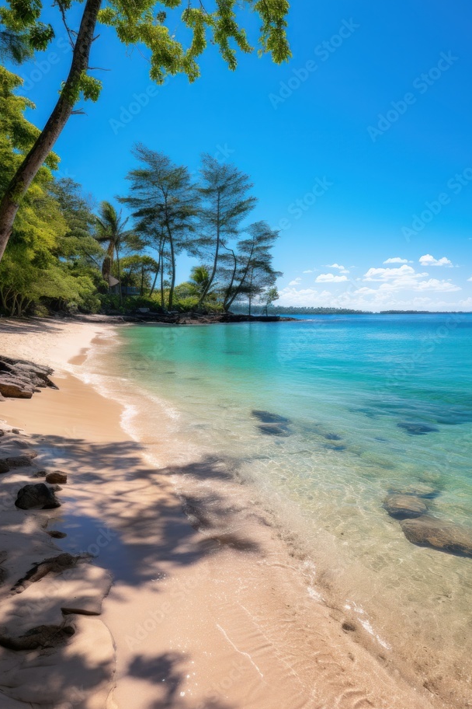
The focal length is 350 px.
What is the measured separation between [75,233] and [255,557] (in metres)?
37.0

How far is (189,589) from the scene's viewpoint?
2.42 m

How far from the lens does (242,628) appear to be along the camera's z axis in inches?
85.5

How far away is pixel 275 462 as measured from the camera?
202 inches

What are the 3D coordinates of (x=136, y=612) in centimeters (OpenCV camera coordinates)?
(-60, 155, 212)

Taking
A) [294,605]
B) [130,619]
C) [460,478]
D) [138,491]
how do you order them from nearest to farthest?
[130,619] < [294,605] < [138,491] < [460,478]

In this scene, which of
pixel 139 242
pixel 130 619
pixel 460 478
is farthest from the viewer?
pixel 139 242

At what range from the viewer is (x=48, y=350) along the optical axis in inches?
569

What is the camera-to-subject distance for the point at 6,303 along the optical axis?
24457 mm

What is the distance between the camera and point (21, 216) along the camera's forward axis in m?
13.3

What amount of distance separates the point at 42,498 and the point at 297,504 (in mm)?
2596

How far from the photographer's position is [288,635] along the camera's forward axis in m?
2.18

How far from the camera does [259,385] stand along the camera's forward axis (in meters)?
11.3

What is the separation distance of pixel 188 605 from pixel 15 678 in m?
1.03

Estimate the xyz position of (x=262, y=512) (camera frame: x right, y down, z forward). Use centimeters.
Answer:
(27, 166, 372)

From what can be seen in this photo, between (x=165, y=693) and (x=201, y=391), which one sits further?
(x=201, y=391)

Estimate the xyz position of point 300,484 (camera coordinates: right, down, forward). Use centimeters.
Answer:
(82, 165, 448)

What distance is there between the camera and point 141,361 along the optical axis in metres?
14.9

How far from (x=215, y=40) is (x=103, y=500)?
8892mm

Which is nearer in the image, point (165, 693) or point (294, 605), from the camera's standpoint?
point (165, 693)

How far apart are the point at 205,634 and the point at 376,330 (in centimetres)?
5902

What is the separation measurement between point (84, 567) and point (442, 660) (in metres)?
2.33

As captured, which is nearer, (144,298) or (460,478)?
(460,478)
